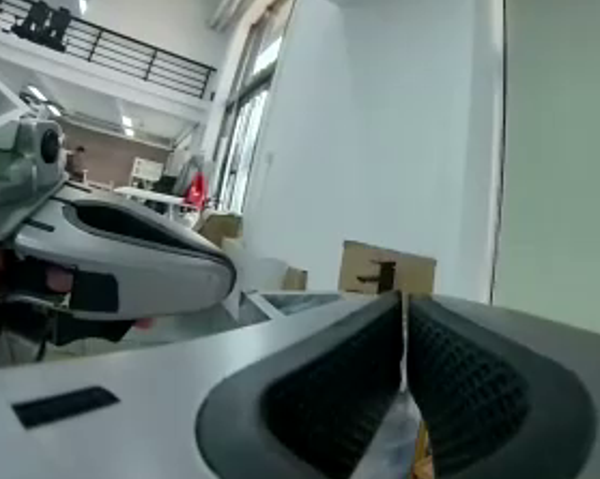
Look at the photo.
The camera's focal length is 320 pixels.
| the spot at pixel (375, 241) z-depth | 1.5 meters |
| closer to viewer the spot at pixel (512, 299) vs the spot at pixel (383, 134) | The spot at pixel (512, 299) |
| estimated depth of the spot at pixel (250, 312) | 1.2 meters |
